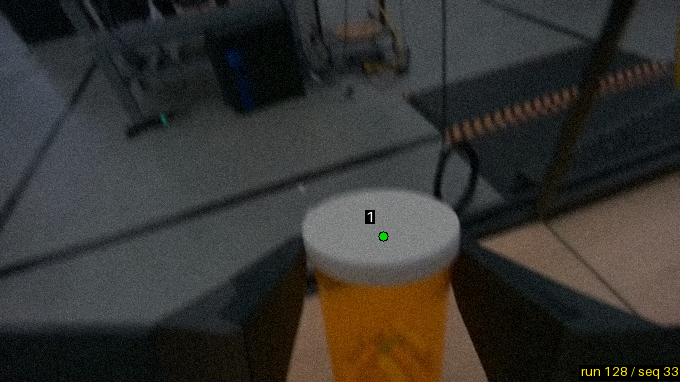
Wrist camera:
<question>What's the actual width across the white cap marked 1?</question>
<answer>It's about 41 mm across.</answer>
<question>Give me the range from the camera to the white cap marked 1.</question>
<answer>92 mm or so.</answer>
